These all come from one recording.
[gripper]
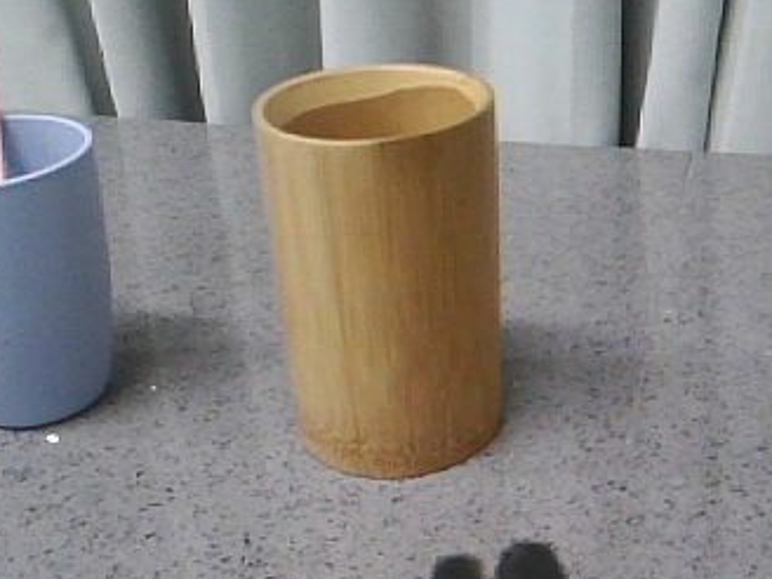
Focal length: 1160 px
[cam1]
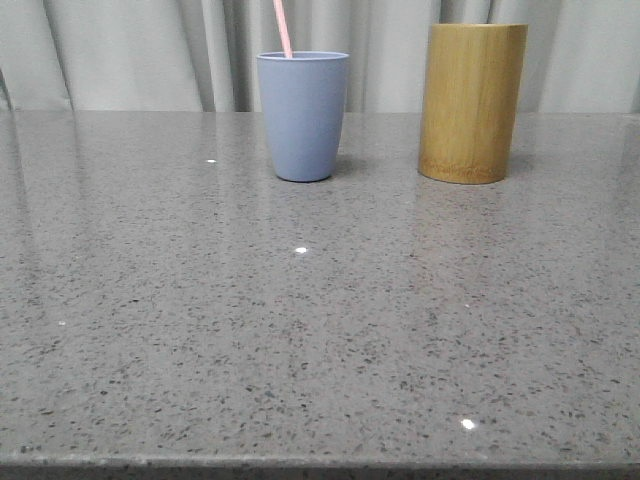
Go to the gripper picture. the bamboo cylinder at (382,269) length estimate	5.8 inches
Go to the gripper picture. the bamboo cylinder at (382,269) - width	3.0 inches
